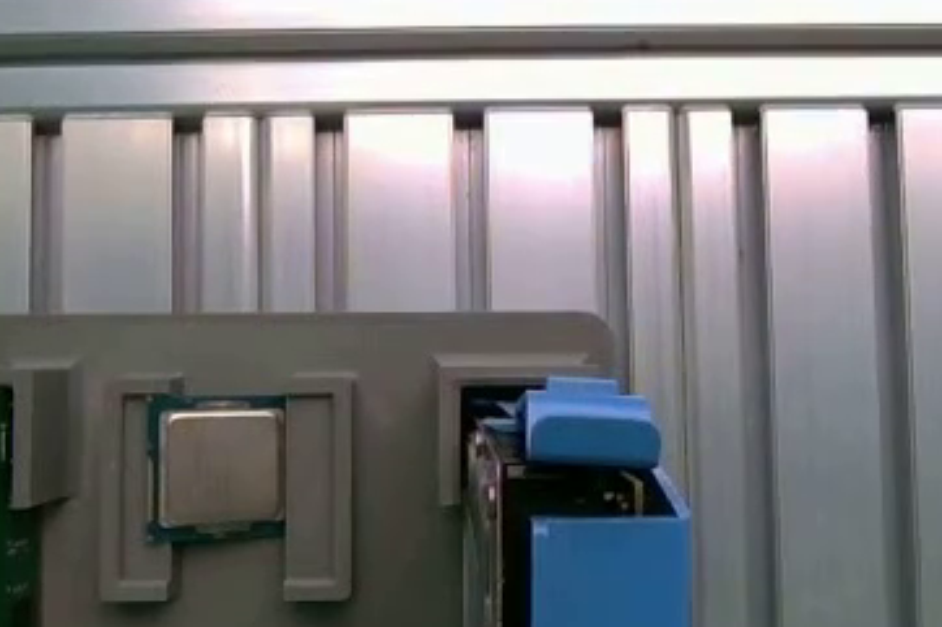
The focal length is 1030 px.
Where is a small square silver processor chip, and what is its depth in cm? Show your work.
Position in the image: (219, 451)
Edges: (157, 466), (282, 466)
Span in the image = 282 - 157 = 125 px
Real span ≈ 3.1 cm
Depth = focal length × real span / span in the image = 1030 × 3.1 / 125 = 25.5 cm
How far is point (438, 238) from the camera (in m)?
0.286
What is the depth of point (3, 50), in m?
0.288
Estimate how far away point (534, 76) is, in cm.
28.9
